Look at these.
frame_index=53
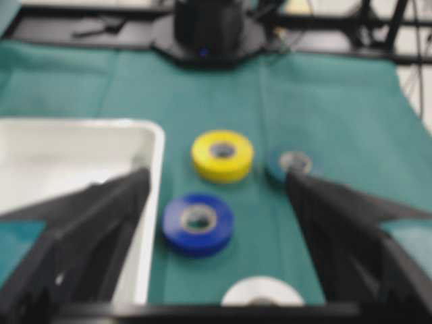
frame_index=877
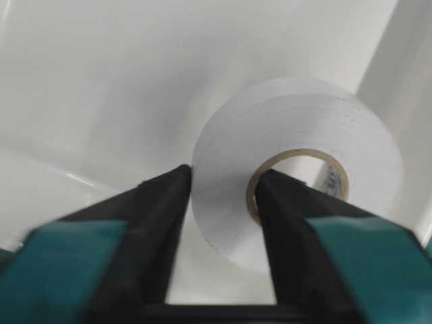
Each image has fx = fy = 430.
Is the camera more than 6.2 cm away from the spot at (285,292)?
Yes.
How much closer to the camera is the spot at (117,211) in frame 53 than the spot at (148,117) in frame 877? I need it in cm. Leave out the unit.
6.9
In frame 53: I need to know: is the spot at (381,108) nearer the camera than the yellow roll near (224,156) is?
No.
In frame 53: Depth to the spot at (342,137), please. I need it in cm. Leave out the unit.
59.3
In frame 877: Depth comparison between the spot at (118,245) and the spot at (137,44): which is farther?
spot at (137,44)
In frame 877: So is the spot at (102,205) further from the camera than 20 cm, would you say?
No.
